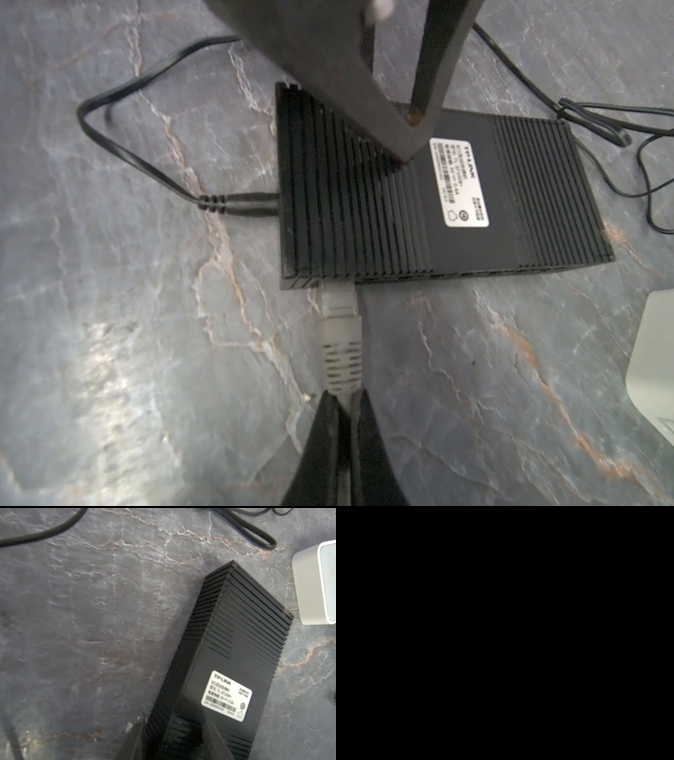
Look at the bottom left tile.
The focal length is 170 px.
The range from the camera to the white box at (335,577) is 15.8 centimeters.
The range from the camera to the point at (296,601) is 17.0 centimeters.
The range from the camera to the point at (24,714) is 8.6 centimeters.
The range from the camera to the point at (237,634) is 10.4 centimeters.
The range from the camera to the point at (271,603) is 11.5 centimeters.
The range from the camera to the point at (34,546) is 8.7 centimeters.
The actual distance between the white box at (335,577) and the point at (24,714) is close to 25.4 centimeters.
